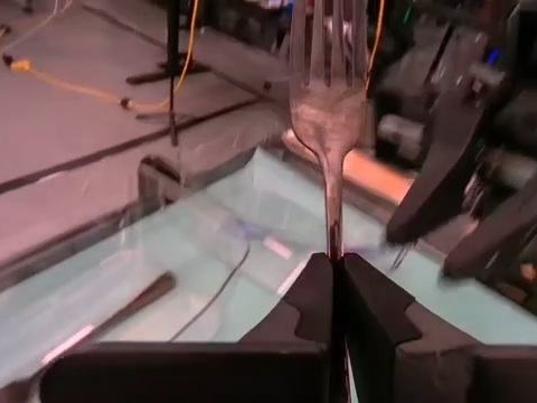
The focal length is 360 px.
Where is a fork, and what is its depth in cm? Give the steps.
Pixel: (327, 83)
Opposite edges: (293, 129), (360, 131)
Apparent size = √((360 - 293)² + (131 - 129)²) = 67 px
Real size ≈ 2.2 cm
Depth = focal length · real size / apparent size = 360 · 2.2 / 67 = 11.8 cm
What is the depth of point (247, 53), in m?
3.606
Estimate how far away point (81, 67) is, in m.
2.658
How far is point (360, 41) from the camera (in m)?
0.115
